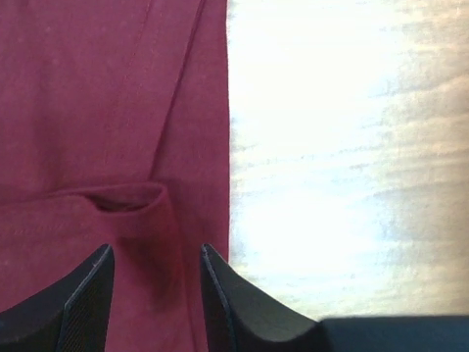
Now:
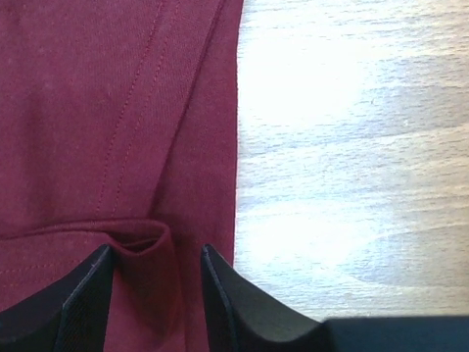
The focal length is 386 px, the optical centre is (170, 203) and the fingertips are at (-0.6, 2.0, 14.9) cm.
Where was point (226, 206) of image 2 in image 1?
[221, 168]
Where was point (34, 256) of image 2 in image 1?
[45, 218]
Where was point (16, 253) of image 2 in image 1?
[29, 215]
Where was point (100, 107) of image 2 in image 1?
[102, 79]
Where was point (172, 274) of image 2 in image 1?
[173, 233]
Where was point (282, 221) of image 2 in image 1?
[274, 182]
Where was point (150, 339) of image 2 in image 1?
[153, 292]
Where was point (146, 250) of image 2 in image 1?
[148, 209]
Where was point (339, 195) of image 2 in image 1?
[326, 156]
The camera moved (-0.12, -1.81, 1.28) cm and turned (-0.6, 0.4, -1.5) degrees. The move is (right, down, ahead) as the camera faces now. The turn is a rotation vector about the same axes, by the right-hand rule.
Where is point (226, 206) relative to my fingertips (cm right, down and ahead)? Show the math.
Match in image 1: (221, 168)
Lens distortion: small
With the camera's turn undone = (221, 168) rotated by (0.6, -0.4, 1.5) degrees = (219, 165)
Parallax in y = 165 - 206 = -41 px
Pixels from centre = 165 - 203 = -38 px
Depth = (focal length * move down - pixels from centre * move ahead) / parallax = (386 * (-1.81) - (-38) * 1.28) / (-41) = (-698.66 - (-48.64)) / (-41) = -650.02 / (-41) = 15.9 cm
Right of the camera = (x - centre x) * depth / focal length = (226 - 170) * 15.9 / 386 = 2.3 cm
Down from the camera = (y - centre y) * depth / focal length = (206 - 203) * 15.9 / 386 = 0.1 cm
Offset = (right, down, depth) - fingertips = (2.3, 0.1, 15.9) - (-0.6, 2.0, 14.9) = (2.9, -1.9, 1.0) cm
Would closing now pinch that exact spot? no
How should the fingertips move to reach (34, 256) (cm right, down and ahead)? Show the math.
Match in image 1: (45, 218)
Lens distortion: small
With the camera's turn undone = (45, 218) rotated by (0.6, -0.4, 1.5) degrees = (42, 211)
Parallax in y = 211 - 256 = -45 px
Pixels from centre = 211 - 203 = 8 px
Depth = (focal length * move down - pixels from centre * move ahead) / parallax = (386 * (-1.81) - 8 * 1.28) / (-45) = (-698.66 - 10.24) / (-45) = -708.9 / (-45) = 15.8 cm
Right of the camera = (x - centre x) * depth / focal length = (34 - 170) * 15.8 / 386 = -5.6 cm
Down from the camera = (y - centre y) * depth / focal length = (256 - 203) * 15.8 / 386 = 2.2 cm
Offset = (right, down, depth) - fingertips = (-5.6, 2.2, 15.8) - (-0.6, 2.0, 14.9) = (-5.0, 0.2, 0.9) cm
Would closing now pinch that exact spot? maybe
